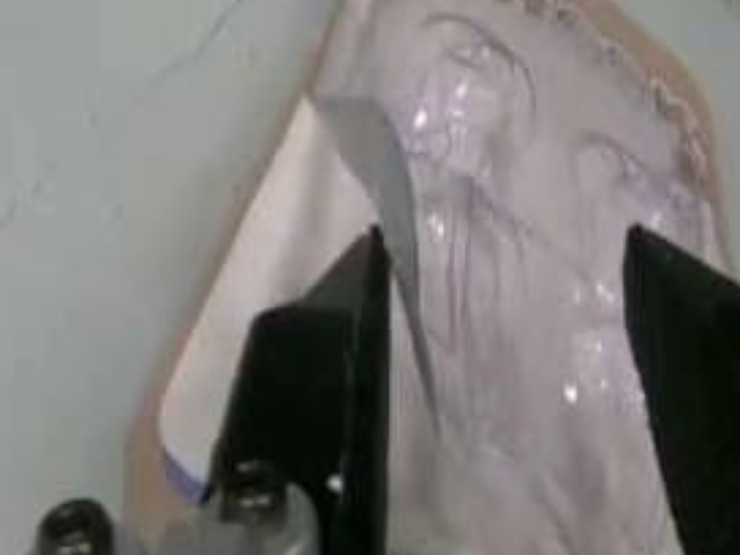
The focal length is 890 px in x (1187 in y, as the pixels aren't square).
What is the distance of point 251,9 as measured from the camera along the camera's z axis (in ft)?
0.626

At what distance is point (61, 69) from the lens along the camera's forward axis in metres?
0.157

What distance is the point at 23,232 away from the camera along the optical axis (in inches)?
5.20

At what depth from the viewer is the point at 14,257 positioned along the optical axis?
0.129 meters

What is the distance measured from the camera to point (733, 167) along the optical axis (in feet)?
0.775

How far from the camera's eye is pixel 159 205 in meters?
0.146

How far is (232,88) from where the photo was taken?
0.564ft

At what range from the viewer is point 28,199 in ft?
0.447

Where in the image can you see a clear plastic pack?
(496, 289)

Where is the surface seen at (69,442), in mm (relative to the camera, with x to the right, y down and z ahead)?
(-38, 16, 115)

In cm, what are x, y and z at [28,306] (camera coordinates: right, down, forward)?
(-4.7, 0.3, 12.5)
